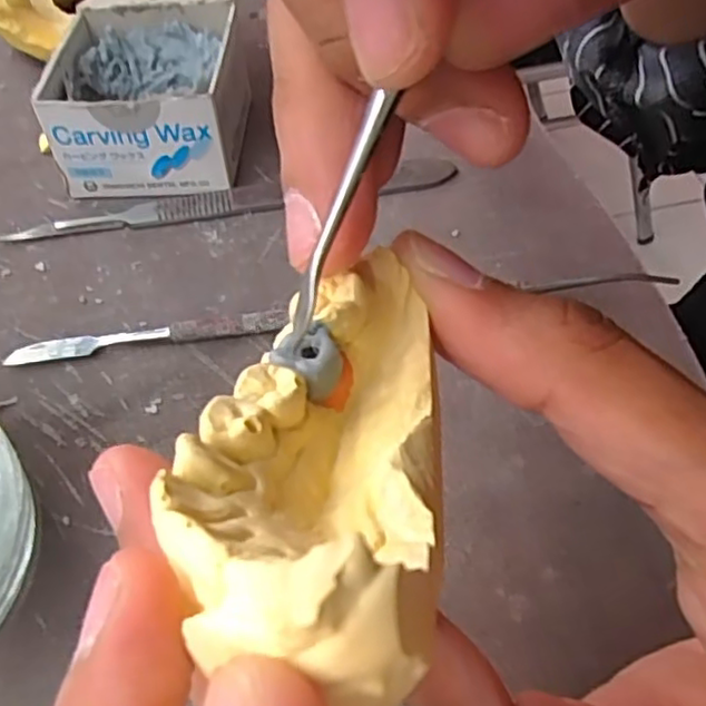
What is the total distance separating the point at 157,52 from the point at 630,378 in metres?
0.207

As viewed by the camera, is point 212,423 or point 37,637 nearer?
point 212,423

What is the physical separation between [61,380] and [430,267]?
0.404 ft

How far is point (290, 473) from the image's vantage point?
0.262 feet

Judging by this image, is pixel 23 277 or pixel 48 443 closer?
pixel 48 443

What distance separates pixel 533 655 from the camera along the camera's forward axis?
5.48 inches

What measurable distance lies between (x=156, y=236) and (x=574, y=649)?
0.522 feet

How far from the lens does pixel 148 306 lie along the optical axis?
201 mm

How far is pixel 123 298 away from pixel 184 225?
3.3cm

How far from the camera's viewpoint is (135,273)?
0.209 meters

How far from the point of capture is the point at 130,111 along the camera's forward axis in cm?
20.5

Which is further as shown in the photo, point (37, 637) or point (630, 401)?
point (37, 637)

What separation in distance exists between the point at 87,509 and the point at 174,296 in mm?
67

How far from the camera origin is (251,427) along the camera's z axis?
76 millimetres

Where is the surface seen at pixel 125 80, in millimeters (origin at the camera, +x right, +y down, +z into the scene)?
(-78, -92, 242)

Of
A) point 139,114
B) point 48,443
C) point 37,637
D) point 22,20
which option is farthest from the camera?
point 22,20

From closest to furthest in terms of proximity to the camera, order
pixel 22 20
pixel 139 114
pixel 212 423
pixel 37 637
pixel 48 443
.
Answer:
pixel 212 423 → pixel 37 637 → pixel 48 443 → pixel 139 114 → pixel 22 20

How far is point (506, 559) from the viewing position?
0.150m

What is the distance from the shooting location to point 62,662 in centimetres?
13.9

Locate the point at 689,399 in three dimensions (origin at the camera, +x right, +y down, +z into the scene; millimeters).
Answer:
(43, 6, 96)

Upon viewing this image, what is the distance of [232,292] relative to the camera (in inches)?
8.02

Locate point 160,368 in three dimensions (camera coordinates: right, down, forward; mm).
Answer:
(-51, 4, 187)

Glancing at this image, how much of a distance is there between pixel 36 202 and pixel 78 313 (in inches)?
2.24
